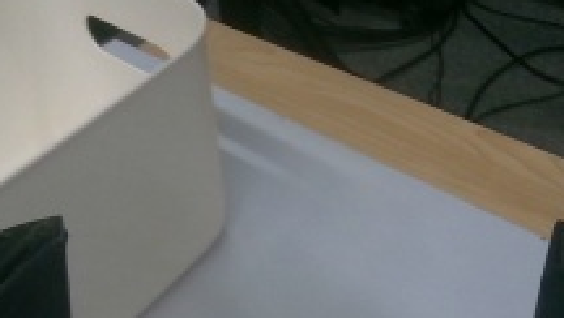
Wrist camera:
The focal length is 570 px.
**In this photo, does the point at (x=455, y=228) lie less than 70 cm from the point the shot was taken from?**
Yep.

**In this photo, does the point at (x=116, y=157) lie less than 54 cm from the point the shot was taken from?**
Yep.

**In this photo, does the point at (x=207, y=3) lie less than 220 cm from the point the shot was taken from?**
Yep.

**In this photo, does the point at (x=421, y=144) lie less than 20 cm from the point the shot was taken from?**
Nope.

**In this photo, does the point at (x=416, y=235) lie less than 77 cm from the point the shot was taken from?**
Yep.

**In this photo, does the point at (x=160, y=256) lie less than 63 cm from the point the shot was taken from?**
Yep.

